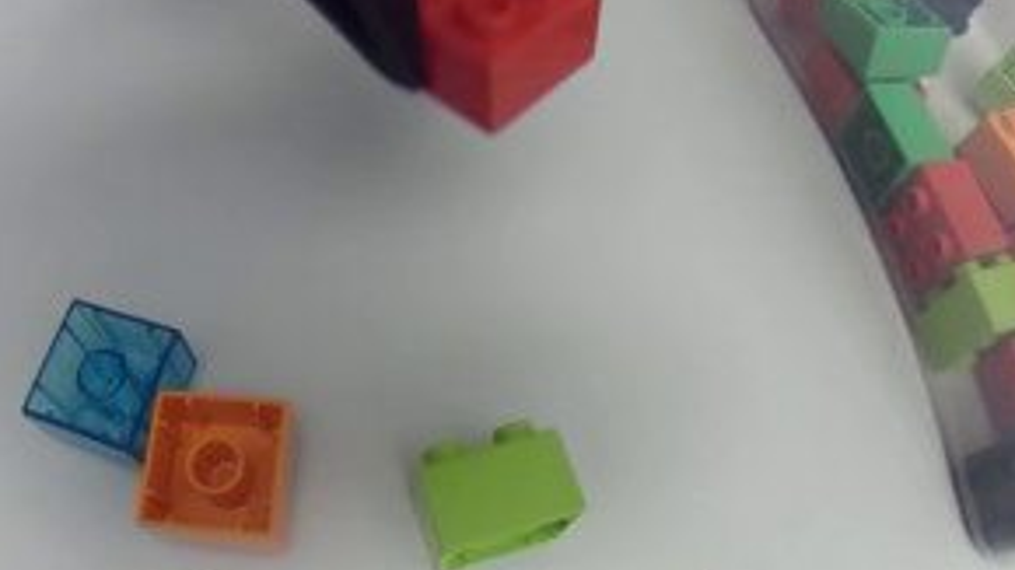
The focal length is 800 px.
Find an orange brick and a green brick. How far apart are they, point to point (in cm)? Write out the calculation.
Orange brick: pixel (218, 470), depth ≈ 17.8 cm
Green brick: pixel (498, 494), depth ≈ 16.2 cm
Gap across the image ≈ 6.4 cm
Depth gap = 17.8 - 16.2 = 1.6 cm
Straight-line distance = √(gap across the image² + depth gap²) = √(6.4² + 1.6²) = 6.6 cm
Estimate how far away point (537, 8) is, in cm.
13.1
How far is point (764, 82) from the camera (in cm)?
25.1
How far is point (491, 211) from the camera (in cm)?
22.2
